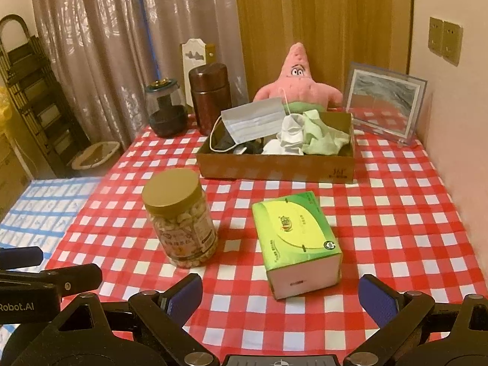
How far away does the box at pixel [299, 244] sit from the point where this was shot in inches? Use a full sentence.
The distance between the camera and the box at pixel [299, 244] comes out to 13.8 in.

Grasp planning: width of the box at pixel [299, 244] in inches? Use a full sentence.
The width across the box at pixel [299, 244] works out to 3.7 in.

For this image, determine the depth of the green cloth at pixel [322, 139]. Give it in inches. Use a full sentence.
The green cloth at pixel [322, 139] has a depth from the camera of 21.0 in.

